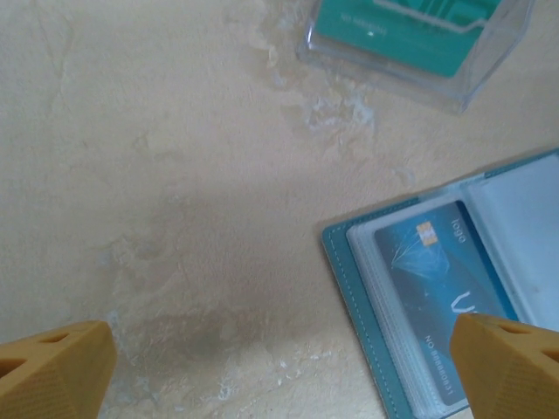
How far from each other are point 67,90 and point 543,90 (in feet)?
0.933

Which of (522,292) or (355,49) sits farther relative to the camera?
(355,49)

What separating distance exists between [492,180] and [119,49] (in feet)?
0.729

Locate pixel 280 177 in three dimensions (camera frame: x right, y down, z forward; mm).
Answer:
(3, -16, 183)

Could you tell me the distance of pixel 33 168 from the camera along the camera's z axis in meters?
0.171

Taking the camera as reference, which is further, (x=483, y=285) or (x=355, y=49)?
(x=355, y=49)

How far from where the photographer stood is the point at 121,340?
0.517 feet

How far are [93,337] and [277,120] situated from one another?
0.141 m

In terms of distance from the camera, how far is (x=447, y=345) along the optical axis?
0.519 feet

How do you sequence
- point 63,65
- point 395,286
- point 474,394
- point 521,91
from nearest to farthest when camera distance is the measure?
1. point 474,394
2. point 395,286
3. point 63,65
4. point 521,91

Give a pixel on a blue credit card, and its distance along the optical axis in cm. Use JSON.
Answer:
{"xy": [428, 288], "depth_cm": 16.4}

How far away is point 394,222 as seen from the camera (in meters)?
0.173

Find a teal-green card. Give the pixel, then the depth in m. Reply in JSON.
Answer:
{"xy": [410, 35], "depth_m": 0.187}

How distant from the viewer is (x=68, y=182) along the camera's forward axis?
0.561ft

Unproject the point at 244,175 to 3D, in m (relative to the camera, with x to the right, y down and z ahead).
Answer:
(-0.016, -0.017, 0.181)

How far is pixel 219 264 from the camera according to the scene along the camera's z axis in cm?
17.0

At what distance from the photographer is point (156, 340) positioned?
0.159 m

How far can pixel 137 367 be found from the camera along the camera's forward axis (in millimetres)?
156

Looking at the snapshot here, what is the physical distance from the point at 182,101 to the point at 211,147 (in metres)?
0.032
